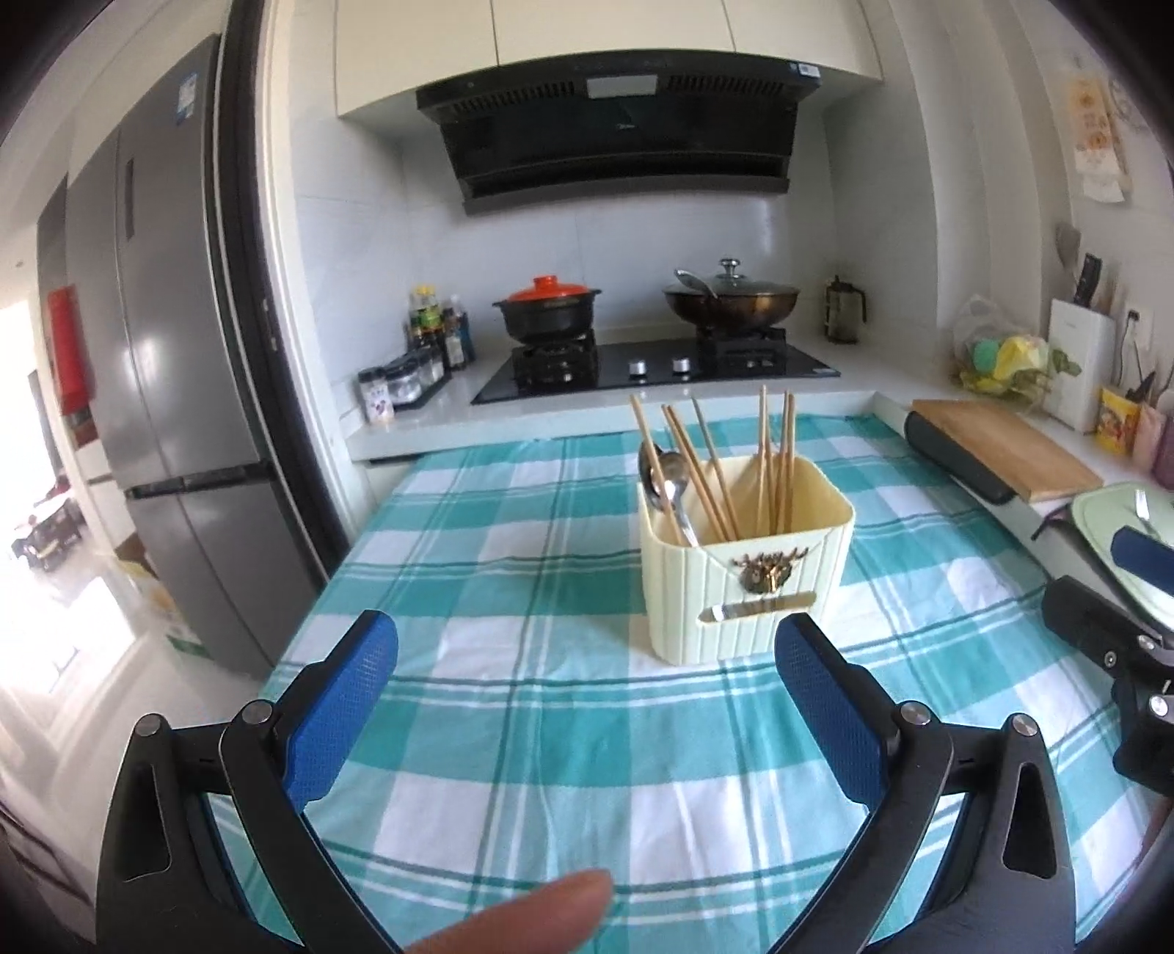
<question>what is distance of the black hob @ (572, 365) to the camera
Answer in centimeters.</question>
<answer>~96.8 centimeters</answer>
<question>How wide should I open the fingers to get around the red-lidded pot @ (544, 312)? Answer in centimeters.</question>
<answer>~19.8 centimeters</answer>
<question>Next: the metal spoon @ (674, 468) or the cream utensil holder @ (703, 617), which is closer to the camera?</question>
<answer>The cream utensil holder</answer>
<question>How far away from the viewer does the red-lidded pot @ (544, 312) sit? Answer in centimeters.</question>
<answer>~90.8 centimeters</answer>
